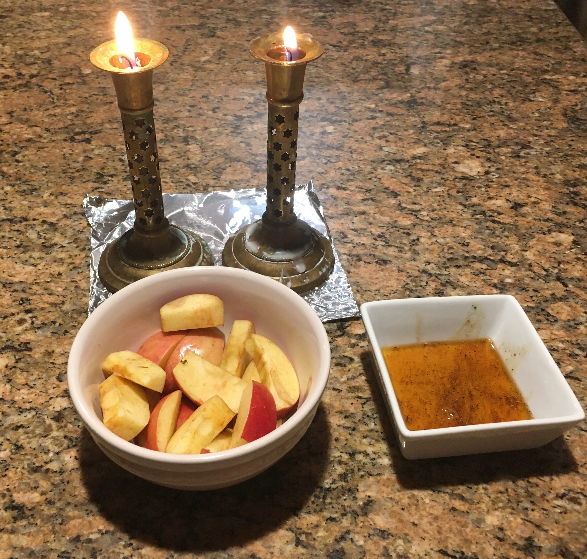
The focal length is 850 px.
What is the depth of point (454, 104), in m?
0.797
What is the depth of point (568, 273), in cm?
60.6
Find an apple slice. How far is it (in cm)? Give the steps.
Location: (274, 371)
Edges: (254, 334), (292, 407)
Size in the image = √((292 − 254)² + (407 − 334)²) = 82 px
Physical size ≈ 4.6 cm
Depth = focal length × physical size ÷ size in the image = 850 × 4.6 ÷ 82 = 47.7 cm
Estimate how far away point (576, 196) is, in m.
0.680
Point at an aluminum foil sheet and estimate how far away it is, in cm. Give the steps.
Location: (217, 232)
Edges: (86, 214), (337, 256)
Size in the image = √((337 − 86)² + (256 − 214)²) = 254 px
Physical size ≈ 19.3 cm
Depth = focal length × physical size ÷ size in the image = 850 × 19.3 ÷ 254 = 64.6 cm
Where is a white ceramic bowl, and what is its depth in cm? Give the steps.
Location: (145, 320)
Edges: (69, 389), (328, 347)
Size in the image = √((328 − 69)² + (389 − 347)²) = 262 px
Physical size ≈ 14.5 cm
Depth = focal length × physical size ÷ size in the image = 850 × 14.5 ÷ 262 = 47.0 cm
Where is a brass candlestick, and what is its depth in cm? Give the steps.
Location: (279, 219)
Edges: (280, 34), (282, 281)
Size in the image = √((282 − 280)² + (281 − 34)²) = 247 px
Physical size ≈ 16.9 cm
Depth = focal length × physical size ÷ size in the image = 850 × 16.9 ÷ 247 = 58.2 cm
